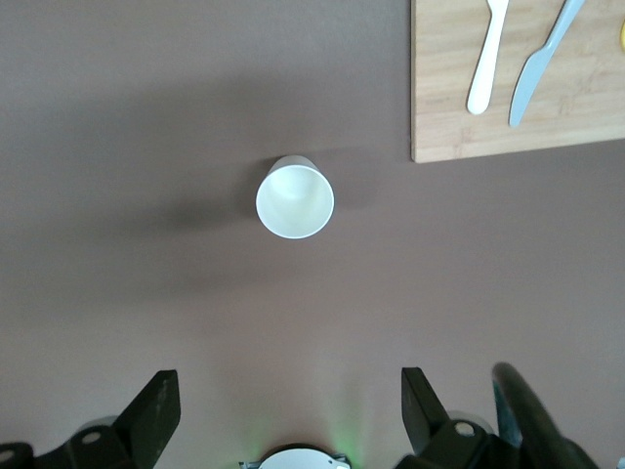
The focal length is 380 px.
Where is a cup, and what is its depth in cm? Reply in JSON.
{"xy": [296, 195], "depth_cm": 43.8}
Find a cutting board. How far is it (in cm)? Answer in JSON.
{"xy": [576, 106], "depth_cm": 41.3}
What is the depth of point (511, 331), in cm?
57.1
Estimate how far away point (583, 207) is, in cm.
48.4
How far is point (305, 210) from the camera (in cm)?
41.9
